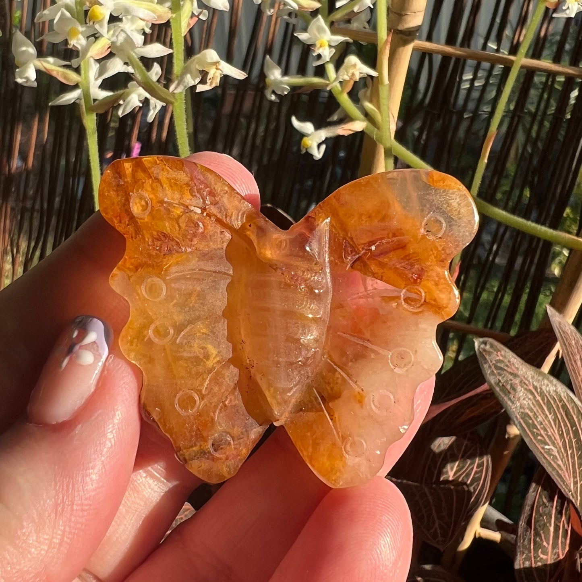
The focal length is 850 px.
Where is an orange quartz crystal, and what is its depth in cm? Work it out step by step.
Pixel: (282, 310)
Opposite edges: (114, 287), (448, 316)
Apparent size = sqrt((448 - 114)**2 + (316 - 287)**2) = 335 px
Real size ~ 4.6 cm
Depth = focal length * real size / apparent size = 850 * 4.6 / 335 = 11.7 cm
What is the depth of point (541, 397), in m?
0.130
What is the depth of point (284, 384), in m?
0.118
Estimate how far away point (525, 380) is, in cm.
12.8
